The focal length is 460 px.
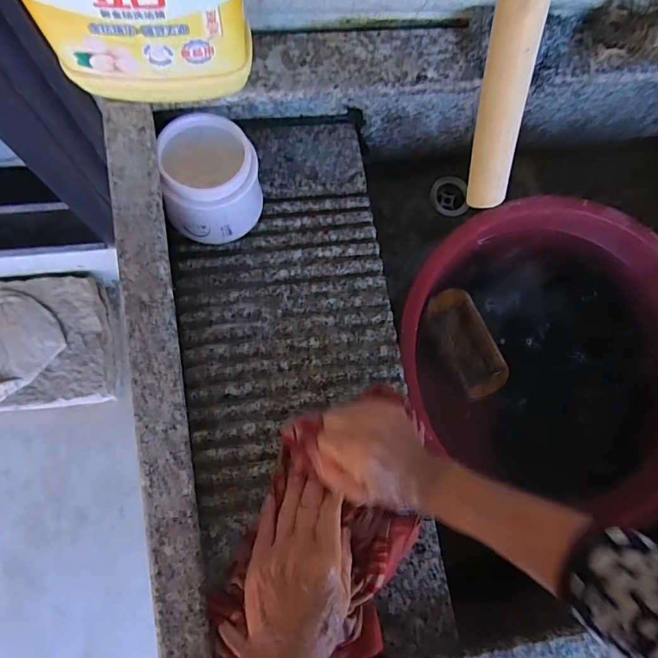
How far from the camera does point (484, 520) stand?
356 mm

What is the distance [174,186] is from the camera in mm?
417

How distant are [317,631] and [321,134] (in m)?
0.49

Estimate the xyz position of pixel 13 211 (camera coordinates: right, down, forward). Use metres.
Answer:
(-0.593, -0.218, 0.873)

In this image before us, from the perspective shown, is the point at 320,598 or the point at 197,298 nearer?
the point at 320,598

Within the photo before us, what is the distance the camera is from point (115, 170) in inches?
15.52

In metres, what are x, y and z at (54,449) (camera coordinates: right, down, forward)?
(-0.636, 0.281, 1.038)

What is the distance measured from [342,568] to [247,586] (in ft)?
0.25

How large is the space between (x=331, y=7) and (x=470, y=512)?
0.45m

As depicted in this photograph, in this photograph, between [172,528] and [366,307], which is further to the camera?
[366,307]

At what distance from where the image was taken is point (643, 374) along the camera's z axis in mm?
546

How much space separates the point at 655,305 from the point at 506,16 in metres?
0.47

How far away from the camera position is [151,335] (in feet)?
1.23

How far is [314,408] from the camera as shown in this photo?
433 mm

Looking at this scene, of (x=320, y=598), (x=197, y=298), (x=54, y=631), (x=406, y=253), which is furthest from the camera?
(x=54, y=631)

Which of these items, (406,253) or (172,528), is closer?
(172,528)

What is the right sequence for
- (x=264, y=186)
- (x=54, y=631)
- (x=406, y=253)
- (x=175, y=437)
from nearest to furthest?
(x=175, y=437)
(x=264, y=186)
(x=406, y=253)
(x=54, y=631)

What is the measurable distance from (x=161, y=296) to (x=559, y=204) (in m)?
0.45

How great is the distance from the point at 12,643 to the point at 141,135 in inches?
45.02

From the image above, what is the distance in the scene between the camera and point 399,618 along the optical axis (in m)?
0.39

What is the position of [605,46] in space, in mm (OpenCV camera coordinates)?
(263, -267, 458)

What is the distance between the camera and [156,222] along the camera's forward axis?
0.39m

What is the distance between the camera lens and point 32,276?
97.8 centimetres
